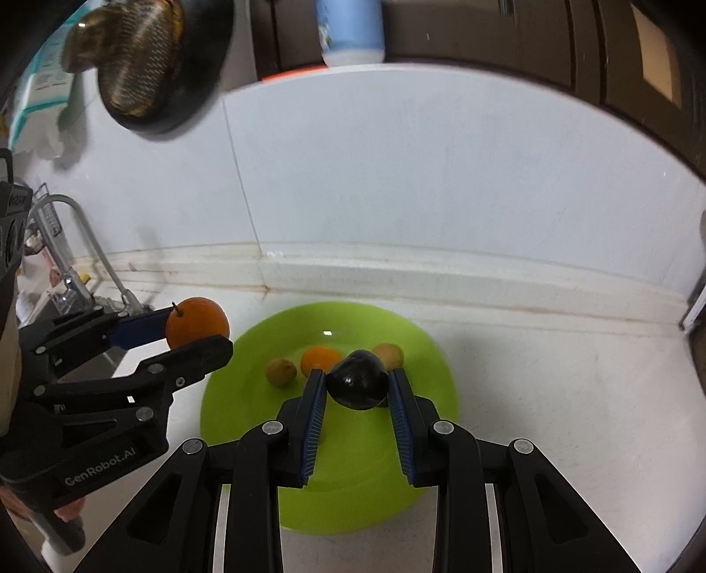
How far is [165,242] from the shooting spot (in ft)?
1.110

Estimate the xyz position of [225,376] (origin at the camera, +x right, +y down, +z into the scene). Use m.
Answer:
(-0.123, 0.069, 0.227)

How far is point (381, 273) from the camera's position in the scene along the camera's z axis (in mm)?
293

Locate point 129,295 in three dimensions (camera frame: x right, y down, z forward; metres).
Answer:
(-0.342, -0.012, 0.304)

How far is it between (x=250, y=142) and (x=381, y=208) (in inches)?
5.87

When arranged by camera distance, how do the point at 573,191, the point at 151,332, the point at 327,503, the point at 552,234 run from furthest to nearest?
the point at 552,234 → the point at 573,191 → the point at 327,503 → the point at 151,332

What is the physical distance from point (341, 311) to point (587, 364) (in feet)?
0.934

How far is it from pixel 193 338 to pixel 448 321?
243 mm

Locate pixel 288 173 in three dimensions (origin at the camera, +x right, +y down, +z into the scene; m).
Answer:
(-0.067, -0.128, 0.243)

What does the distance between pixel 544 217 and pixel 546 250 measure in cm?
4.2

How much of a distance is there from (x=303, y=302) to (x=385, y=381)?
0.223m

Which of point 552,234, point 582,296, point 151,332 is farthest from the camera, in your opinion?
point 582,296

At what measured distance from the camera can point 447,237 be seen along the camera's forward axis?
26.2 centimetres

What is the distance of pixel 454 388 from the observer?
0.661ft

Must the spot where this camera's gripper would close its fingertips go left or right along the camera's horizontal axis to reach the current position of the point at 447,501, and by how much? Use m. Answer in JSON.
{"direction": "right", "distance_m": 0.019}

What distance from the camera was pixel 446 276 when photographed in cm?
27.8

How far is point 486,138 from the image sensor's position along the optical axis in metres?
0.183

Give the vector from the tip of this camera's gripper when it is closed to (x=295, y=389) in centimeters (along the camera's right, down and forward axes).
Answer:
(-5.6, 4.1, 10.0)

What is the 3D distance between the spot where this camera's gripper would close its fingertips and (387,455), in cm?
9.5

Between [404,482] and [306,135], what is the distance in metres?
0.294

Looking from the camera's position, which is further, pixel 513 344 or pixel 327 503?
pixel 513 344

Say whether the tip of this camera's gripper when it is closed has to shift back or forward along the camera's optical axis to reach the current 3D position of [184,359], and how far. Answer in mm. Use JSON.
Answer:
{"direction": "back", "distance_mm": 25}

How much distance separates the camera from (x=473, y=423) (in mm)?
197

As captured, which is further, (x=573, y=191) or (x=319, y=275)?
(x=319, y=275)

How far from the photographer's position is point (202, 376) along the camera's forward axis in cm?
11.1

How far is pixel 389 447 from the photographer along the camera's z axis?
0.609ft
